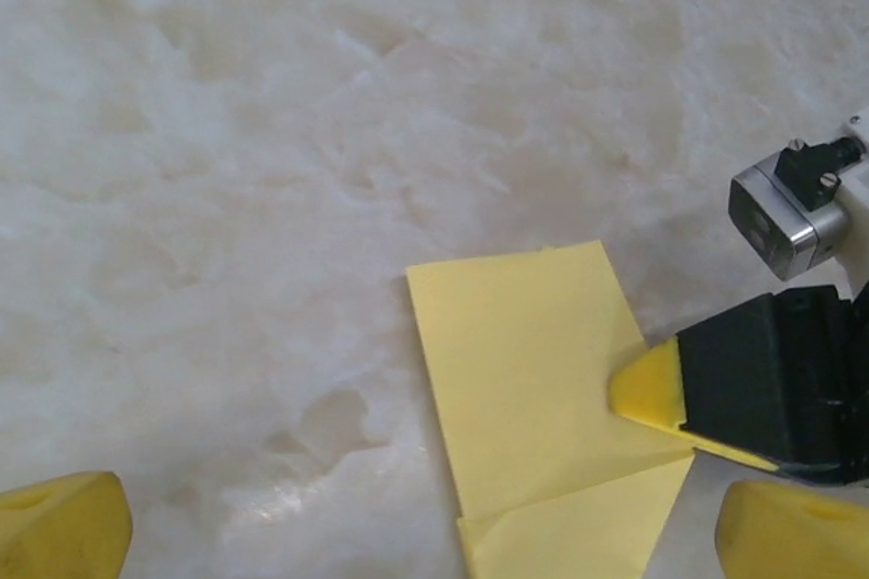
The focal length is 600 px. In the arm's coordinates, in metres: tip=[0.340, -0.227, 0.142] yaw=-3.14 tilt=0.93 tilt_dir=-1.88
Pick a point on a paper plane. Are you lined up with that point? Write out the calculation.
Paper plane: at (527, 363)
Going straight down, the gripper lands at: (277, 530)
Gap right in the image ≈ 0.093 m
Gap up in the image ≈ 0.067 m
Image right, in the arm's axes = (cos(yaw), sin(yaw)) = (cos(-3.14), sin(-3.14)) = (-1.000, -0.002)
Image up, in the arm's axes = (-sin(yaw), cos(yaw)) = (0.002, -1.000)
Move = gap right × image right + gap up × image up = 0.093 × (-1.000, -0.002) + 0.067 × (0.002, -1.000) = (-0.093, -0.067) m
New position = tip + move = (0.340, -0.227) + (-0.093, -0.067) = (0.247, -0.294) m
Length of the move = √((-0.093)² + (-0.067)²) = 0.115 m
Lined up (within 0.02 m)? 0.115 ≥ 0.02, so no
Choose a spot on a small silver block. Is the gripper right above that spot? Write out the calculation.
Small silver block: at (784, 219)
Going straight down, the gripper lands at: (277, 530)
Gap right in the image ≈ 0.170 m
Gap up in the image ≈ 0.115 m
Image right, in the arm's axes = (cos(yaw), sin(yaw)) = (cos(-3.14), sin(-3.14)) = (-1.000, -0.002)
Image up, in the arm's axes = (-sin(yaw), cos(yaw)) = (0.002, -1.000)
Move = gap right × image right + gap up × image up = 0.170 × (-1.000, -0.002) + 0.115 × (0.002, -1.000) = (-0.170, -0.115) m
New position = tip + move = (0.340, -0.227) + (-0.170, -0.115) = (0.170, -0.342) m
Length of the move = √((-0.170)² + (-0.115)²) = 0.205 m
Lined up (within 0.02 m)? 0.205 ≥ 0.02, so no
